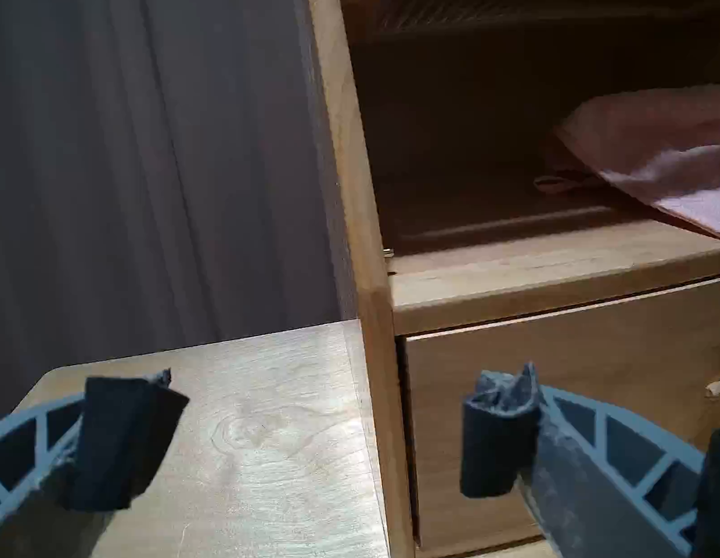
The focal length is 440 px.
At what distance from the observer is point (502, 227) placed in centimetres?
27.7

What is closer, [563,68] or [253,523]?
[253,523]

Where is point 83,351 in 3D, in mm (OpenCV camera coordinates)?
(-733, 197, 1087)

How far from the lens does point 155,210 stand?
1.01 m

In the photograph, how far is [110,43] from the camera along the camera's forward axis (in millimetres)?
879

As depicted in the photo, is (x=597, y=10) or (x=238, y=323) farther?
(x=238, y=323)

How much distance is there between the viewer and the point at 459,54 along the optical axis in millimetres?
495

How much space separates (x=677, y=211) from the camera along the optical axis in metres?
0.24

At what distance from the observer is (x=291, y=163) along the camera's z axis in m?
1.03

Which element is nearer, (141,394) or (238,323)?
(141,394)

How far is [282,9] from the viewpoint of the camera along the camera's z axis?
92.5 cm

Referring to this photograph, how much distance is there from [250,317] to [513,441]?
1100mm

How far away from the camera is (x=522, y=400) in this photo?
8.9 centimetres

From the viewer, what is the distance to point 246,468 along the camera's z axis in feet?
1.11

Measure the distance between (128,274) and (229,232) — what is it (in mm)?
278

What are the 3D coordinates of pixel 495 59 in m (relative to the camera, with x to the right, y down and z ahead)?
(0.164, -0.260, 0.503)

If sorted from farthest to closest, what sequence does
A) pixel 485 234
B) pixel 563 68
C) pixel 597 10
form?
pixel 563 68 > pixel 597 10 > pixel 485 234

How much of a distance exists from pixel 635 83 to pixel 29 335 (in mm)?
1395

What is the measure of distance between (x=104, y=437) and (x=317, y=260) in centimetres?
104.9

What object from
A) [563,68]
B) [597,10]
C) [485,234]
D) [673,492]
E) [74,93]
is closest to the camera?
[673,492]

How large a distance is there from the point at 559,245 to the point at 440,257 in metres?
0.07

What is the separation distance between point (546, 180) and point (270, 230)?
809 mm

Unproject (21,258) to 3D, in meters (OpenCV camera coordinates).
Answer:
(-0.855, -0.047, 0.989)
